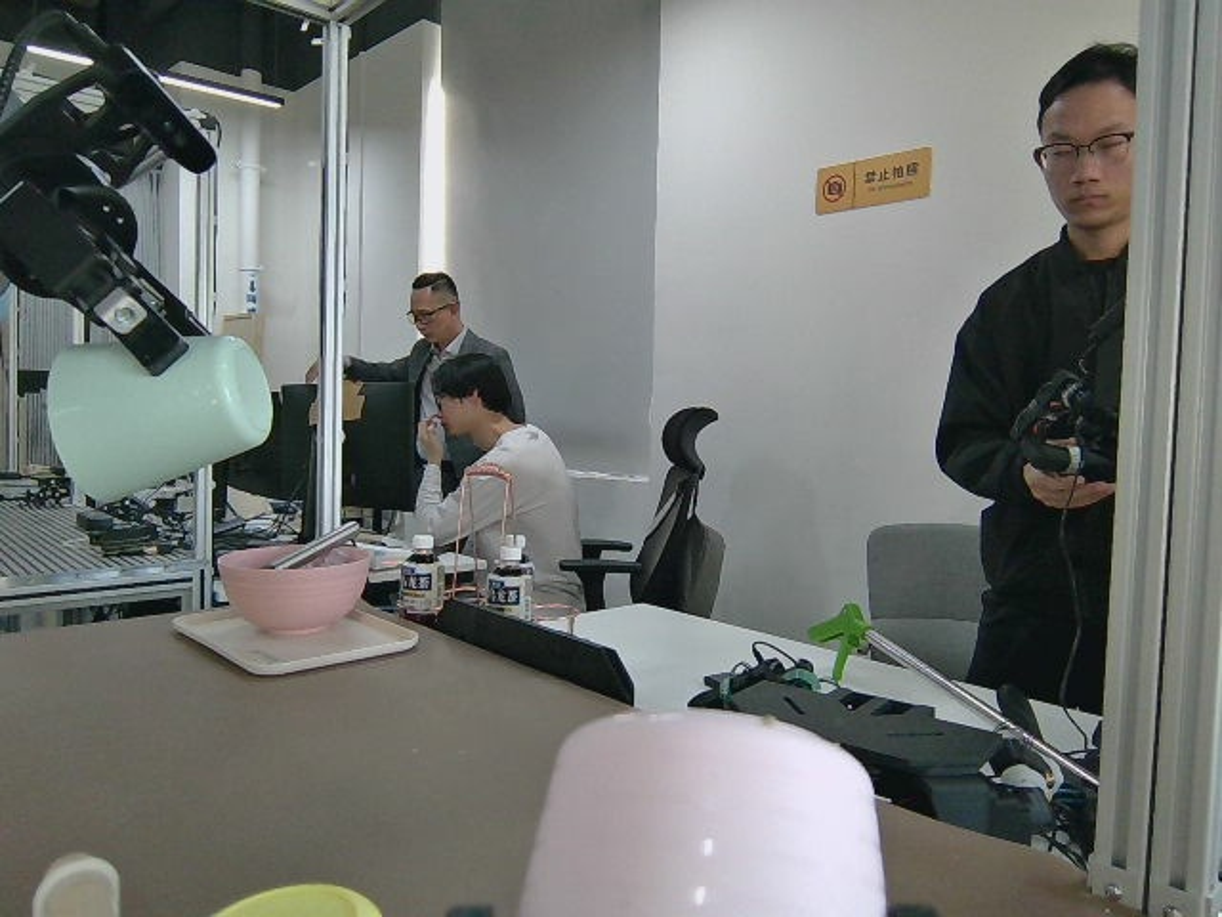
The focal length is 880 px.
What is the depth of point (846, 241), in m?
2.910
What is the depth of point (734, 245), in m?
3.241
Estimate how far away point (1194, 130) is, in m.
0.528
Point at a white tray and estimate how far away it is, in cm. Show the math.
Location: (363, 635)
Opposite edges: (197, 640), (414, 643)
Size in the image = √((414 - 197)² + (643 - 640)²) = 217 px
True size ≈ 26.9 cm
Distance = focal length · true size / size in the image = 880 · 26.9 / 217 = 109.1 cm
